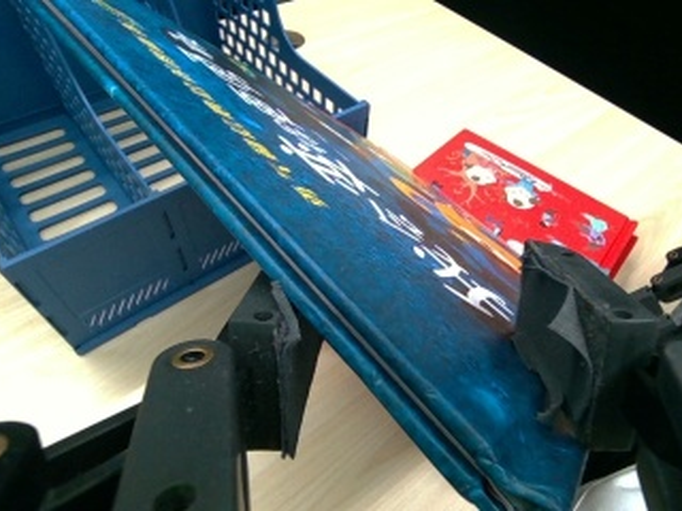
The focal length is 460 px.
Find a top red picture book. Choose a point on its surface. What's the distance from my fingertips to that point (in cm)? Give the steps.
Where the fingertips would meet: pixel (422, 285), depth ≈ 11.4 cm
Top red picture book: pixel (521, 201), depth ≈ 38.3 cm
Forward = object depth - fingertip depth = 38.3 - 11.4 = 26.9 cm
Right of the fingertips ≈ 10.5 cm
Down from the fingertips ≈ -5.2 cm
Distance = sqrt(forward^2 + right^2 + down^2) = sqrt(26.9^2 + 10.5^2 + (-5.2)^2) = 29.3 cm
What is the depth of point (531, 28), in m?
1.316
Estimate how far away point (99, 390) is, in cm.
29.4
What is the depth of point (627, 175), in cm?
47.0
